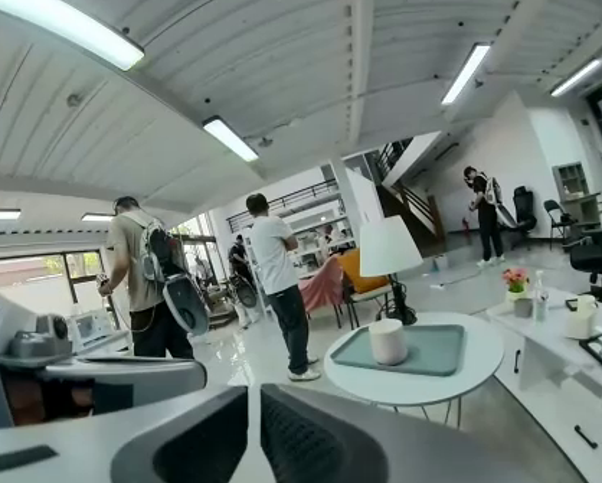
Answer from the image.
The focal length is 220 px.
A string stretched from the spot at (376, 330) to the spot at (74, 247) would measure 557 centimetres.
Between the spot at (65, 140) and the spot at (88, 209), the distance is 181 centimetres.
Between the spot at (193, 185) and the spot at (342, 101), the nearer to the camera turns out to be the spot at (342, 101).
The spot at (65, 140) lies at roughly 141 centimetres from the camera.
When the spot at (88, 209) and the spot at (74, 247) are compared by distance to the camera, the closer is the spot at (88, 209).
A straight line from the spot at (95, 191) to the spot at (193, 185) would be 169 centimetres long.
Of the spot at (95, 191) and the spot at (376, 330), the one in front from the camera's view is the spot at (376, 330).
